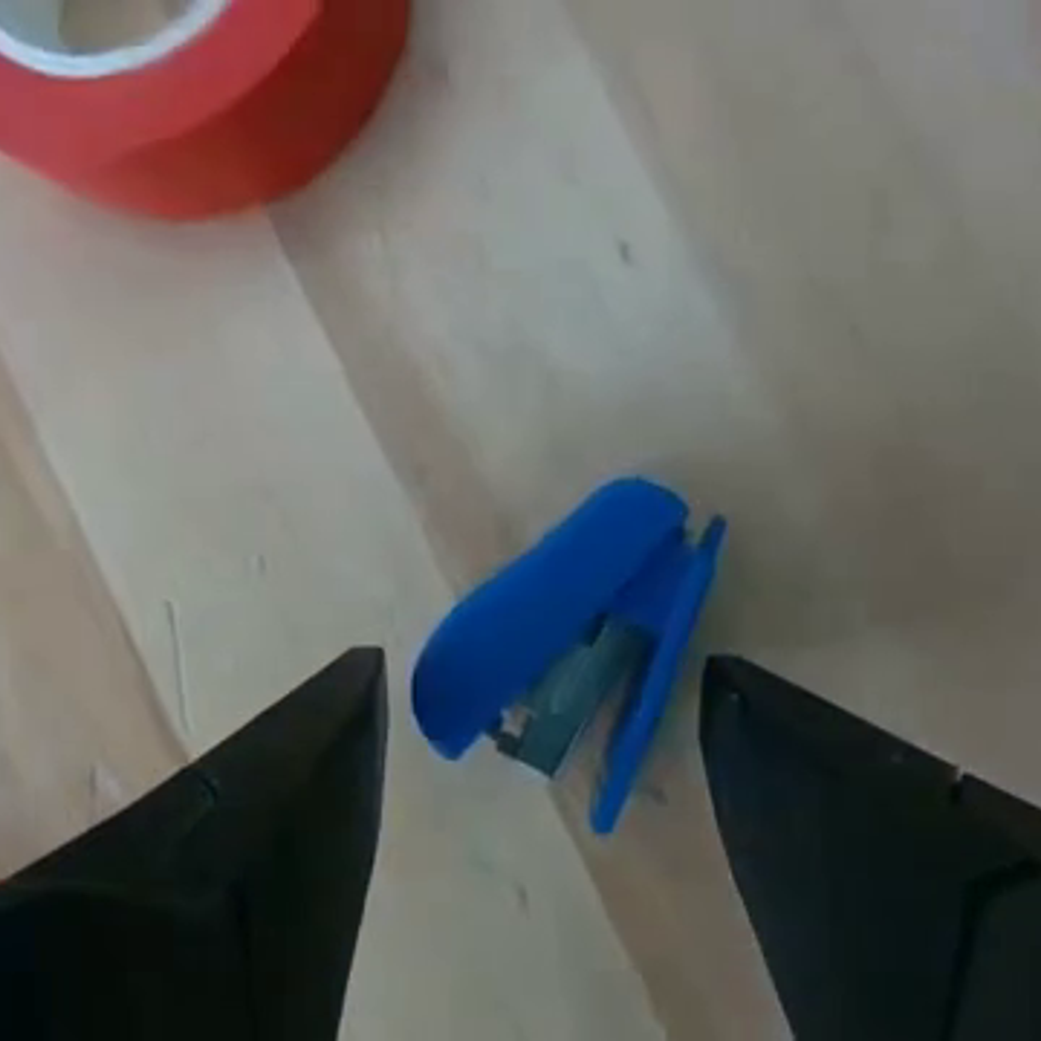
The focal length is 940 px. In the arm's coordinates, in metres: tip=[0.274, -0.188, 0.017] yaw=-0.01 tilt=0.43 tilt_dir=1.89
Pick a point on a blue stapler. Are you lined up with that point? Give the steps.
Blue stapler: at (571, 631)
Where the gripper would land: (546, 691)
Gap right in the picture ≈ 0.003 m
Gap up in the picture ≈ 0.007 m
Picture right, in the arm's axes = (cos(yaw), sin(yaw)) = (cos(-0.01), sin(-0.01)) = (1.000, -0.010)
Picture up, in the arm's axes = (-sin(yaw), cos(yaw)) = (0.010, 1.000)
Move = gap right × picture right + gap up × picture up = 0.003 × (1.000, -0.010) + 0.007 × (0.010, 1.000) = (0.003, 0.007) m
New position = tip + move = (0.274, -0.188) + (0.003, 0.007) = (0.277, -0.181) m
Length of the move = √(0.003² + 0.007²) = 0.008 m
Lined up (within 0.02 m)? 0.008 < 0.02, so yes
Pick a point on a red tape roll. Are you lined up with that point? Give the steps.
Red tape roll: at (183, 134)
Where the gripper would land: (546, 691)
Gap right in the picture ≈ -0.038 m
Gap up in the picture ≈ 0.062 m
Picture right, in the arm's axes = (cos(yaw), sin(yaw)) = (cos(-0.01), sin(-0.01)) = (1.000, -0.010)
Picture up, in the arm's axes = (-sin(yaw), cos(yaw)) = (0.010, 1.000)
Move = gap right × picture right + gap up × picture up = -0.038 × (1.000, -0.010) + 0.062 × (0.010, 1.000) = (-0.037, 0.062) m
New position = tip + move = (0.274, -0.188) + (-0.037, 0.062) = (0.237, -0.126) m
Length of the move = √((-0.037)² + 0.062²) = 0.072 m
Lined up (within 0.02 m)? 0.072 ≥ 0.02, so no
